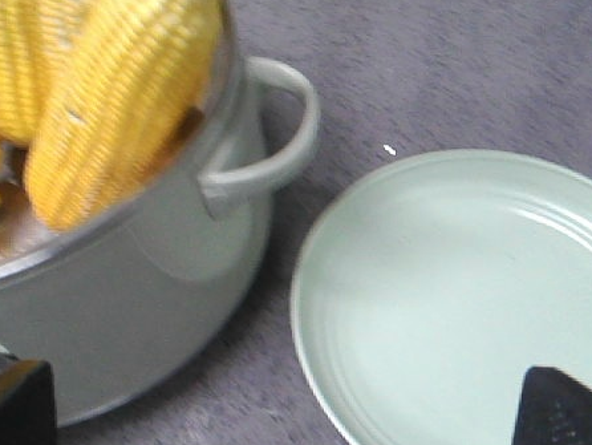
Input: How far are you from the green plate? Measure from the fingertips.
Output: About 0.255 metres.
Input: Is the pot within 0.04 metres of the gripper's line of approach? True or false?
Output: False.
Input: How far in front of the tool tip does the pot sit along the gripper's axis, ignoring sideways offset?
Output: Looks like 0.126 metres.
